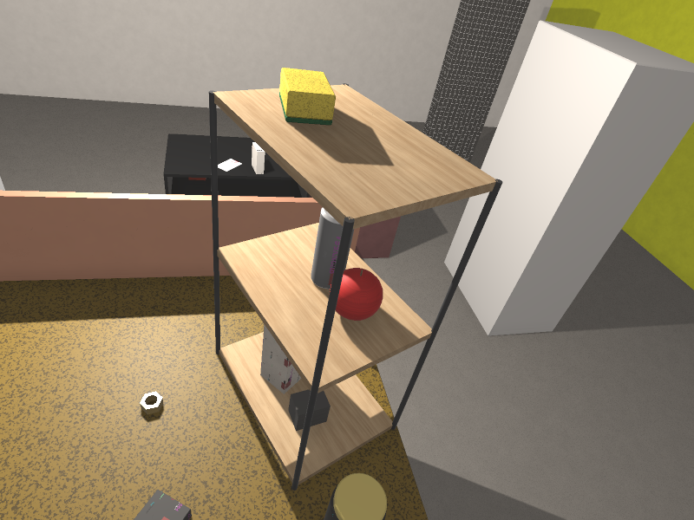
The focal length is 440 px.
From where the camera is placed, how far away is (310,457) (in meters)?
0.760

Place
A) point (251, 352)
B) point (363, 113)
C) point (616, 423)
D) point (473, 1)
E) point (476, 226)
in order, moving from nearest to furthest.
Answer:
point (476, 226)
point (363, 113)
point (251, 352)
point (616, 423)
point (473, 1)

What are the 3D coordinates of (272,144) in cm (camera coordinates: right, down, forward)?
(-8.2, -12.8, 49.0)

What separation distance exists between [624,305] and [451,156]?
2.462 meters

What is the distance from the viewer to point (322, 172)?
460 millimetres

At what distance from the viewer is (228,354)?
89.6 cm

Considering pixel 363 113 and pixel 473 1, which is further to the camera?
pixel 473 1

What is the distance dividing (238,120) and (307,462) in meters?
0.558

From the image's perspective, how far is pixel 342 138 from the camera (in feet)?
1.752

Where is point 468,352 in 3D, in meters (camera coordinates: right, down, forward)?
(0.558, 0.423, 2.033)

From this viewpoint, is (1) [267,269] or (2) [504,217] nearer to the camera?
(1) [267,269]

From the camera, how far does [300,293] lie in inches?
27.19

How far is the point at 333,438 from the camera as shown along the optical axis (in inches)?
31.24

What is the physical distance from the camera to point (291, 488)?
72.6 centimetres

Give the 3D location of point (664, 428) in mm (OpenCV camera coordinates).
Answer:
(1342, 714, 1881)

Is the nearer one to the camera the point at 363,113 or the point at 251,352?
the point at 363,113

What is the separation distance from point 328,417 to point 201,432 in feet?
0.736

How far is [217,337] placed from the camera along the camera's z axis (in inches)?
34.34

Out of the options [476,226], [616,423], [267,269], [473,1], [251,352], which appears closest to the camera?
[476,226]

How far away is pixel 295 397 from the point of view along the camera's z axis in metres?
0.787

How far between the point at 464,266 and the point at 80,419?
68.5cm

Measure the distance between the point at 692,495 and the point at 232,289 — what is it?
1.861 m

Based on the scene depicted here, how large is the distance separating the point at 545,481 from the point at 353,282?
1433 mm
